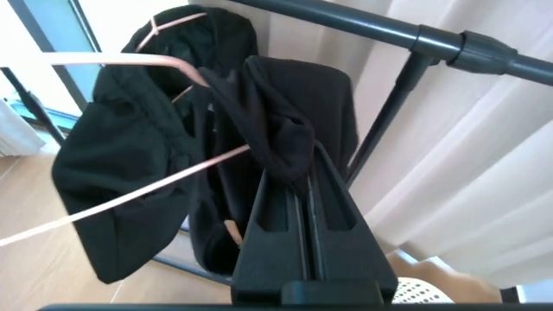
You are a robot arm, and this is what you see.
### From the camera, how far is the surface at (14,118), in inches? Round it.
approximately 49 inches

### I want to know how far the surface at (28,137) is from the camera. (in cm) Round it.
approximately 132 centimetres

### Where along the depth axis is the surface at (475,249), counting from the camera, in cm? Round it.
approximately 105 centimetres

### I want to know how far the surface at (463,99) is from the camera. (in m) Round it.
approximately 0.57 metres

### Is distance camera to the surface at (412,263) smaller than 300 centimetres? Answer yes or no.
yes

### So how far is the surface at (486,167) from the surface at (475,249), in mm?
approximately 525 millimetres

